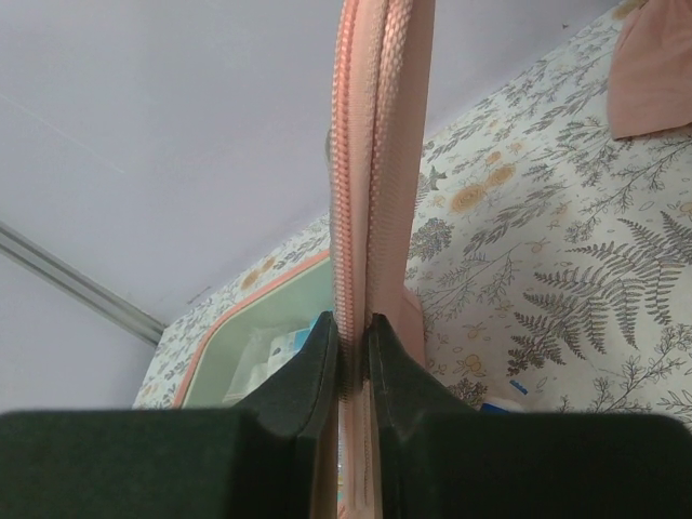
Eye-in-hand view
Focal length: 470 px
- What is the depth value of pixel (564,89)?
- 49.1 centimetres.
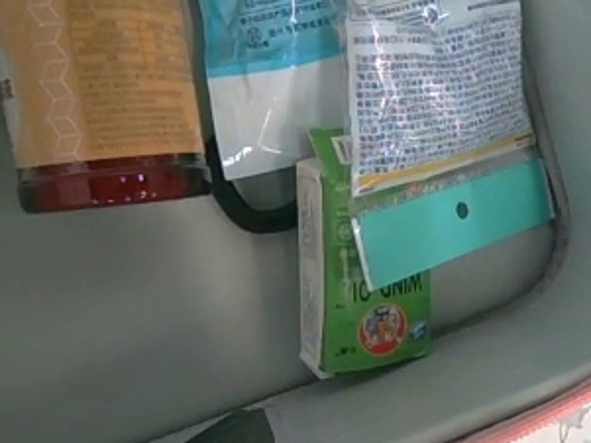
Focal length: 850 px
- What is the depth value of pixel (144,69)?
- 21.2 centimetres.
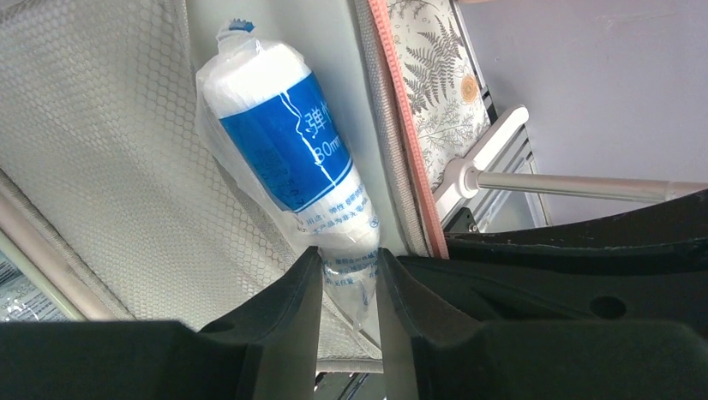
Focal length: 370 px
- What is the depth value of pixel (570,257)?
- 13.3 centimetres.
